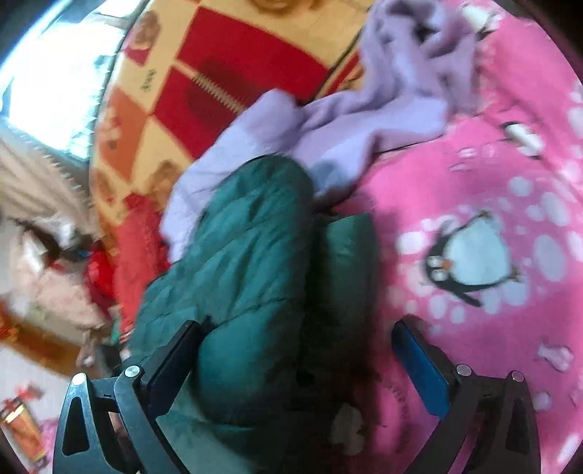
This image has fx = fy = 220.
[request] Which is the more distant of the pink blanket @ x=473, y=182 and the spot at x=259, y=370?
[reply] The pink blanket @ x=473, y=182.
[request] Which would the camera see as farther away: the spot at x=179, y=105 or the spot at x=448, y=220?
[reply] The spot at x=179, y=105.
[request] So which is further, the spot at x=293, y=302 or the spot at x=399, y=222?
[reply] The spot at x=399, y=222.
[request] Checking: how far is the spot at x=334, y=131 from my camera right now? In cm, please.
[reply] 23.1 centimetres.
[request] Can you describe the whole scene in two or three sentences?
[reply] A dark green, shiny, puffy quilted item lies bunched up on a bright pink fabric printed with pale spots and cartoon-like figures. Behind it are a crumpled lavender cloth and a red and tan patterned fabric, with a blurry, cluttered background at the left. Dark gripper fingers reach in from the bottom of the picture.
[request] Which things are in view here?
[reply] A dark green puffy quilted item, a pink printed fabric, a lavender cloth, a red and tan patterned fabric and dark gripper fingers.
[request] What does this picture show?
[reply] It shows dark gripper fingers near a puffy dark green quilted item lying among colorful fabrics.
